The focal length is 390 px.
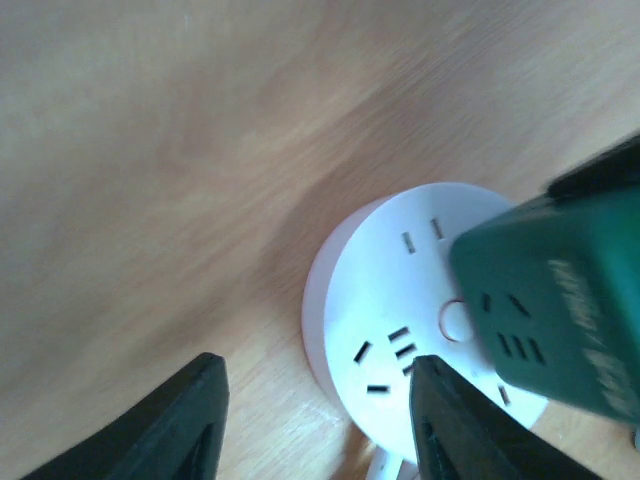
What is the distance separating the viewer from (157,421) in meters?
0.063

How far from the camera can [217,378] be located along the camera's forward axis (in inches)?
3.78

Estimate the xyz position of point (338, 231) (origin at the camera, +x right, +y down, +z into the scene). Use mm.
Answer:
(8, -2, 149)

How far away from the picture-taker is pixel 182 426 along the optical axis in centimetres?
7.3

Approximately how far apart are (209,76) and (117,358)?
0.106 m

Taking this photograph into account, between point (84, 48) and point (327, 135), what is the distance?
9.1 cm

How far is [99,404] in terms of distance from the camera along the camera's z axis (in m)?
0.130

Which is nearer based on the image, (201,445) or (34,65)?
(201,445)

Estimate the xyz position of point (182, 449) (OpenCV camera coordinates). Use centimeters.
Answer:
(-2.6, 4.1, 7.6)

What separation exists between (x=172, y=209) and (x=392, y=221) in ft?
0.255

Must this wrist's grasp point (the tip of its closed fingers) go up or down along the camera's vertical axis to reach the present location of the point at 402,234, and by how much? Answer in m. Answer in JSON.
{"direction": "up", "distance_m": 0.035}

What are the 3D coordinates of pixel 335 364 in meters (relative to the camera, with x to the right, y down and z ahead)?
(0.006, 0.041, 0.127)

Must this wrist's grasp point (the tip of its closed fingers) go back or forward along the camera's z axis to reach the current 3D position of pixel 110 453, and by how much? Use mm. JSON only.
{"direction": "back", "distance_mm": 41}

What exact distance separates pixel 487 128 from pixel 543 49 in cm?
5.6

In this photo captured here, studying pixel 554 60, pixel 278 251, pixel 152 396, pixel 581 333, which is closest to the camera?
pixel 152 396

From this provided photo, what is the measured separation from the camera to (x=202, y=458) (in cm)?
8.5

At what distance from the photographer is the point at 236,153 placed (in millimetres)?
147

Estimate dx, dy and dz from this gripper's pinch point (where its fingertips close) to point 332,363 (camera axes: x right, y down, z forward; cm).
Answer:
(0.4, 0.7, 3.1)

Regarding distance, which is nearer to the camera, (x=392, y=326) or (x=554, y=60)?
(x=392, y=326)

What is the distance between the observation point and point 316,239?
0.155 metres

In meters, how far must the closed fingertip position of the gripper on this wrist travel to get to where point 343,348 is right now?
0.033

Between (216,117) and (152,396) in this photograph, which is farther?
(216,117)

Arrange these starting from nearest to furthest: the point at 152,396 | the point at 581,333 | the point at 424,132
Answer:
1. the point at 152,396
2. the point at 581,333
3. the point at 424,132

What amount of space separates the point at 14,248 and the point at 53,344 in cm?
3.4

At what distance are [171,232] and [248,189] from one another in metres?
0.032

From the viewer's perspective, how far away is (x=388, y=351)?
0.429 ft

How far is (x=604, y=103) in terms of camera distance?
203 millimetres
